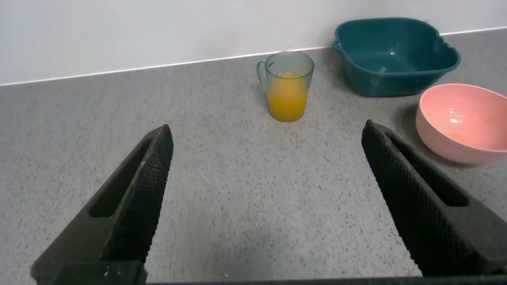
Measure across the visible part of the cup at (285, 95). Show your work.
Actual span ≈ 12.9 cm
Endpoints: (285, 51), (285, 121)
Span in the image = 121 - 51 = 70 px
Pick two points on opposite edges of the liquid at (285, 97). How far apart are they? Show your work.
Actual span ≈ 7.0 cm
Endpoints: (268, 97), (306, 97)
Span in the image = 306 - 268 = 38 px
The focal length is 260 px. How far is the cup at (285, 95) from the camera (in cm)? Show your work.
Depth = focal length · actual span / span in the image = 260 · 12.9 / 70 = 47.9 cm
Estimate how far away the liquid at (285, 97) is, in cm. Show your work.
Depth = focal length · actual span / span in the image = 260 · 7.0 / 38 = 47.9 cm
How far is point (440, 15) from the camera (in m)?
0.627
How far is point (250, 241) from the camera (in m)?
0.358
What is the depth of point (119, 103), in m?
0.579
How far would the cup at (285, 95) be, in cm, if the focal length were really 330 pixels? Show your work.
Depth = focal length · actual span / span in the image = 330 · 12.9 / 70 = 60.8 cm
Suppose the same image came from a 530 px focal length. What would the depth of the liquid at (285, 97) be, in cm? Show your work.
Depth = focal length · actual span / span in the image = 530 · 7.0 / 38 = 97.6 cm
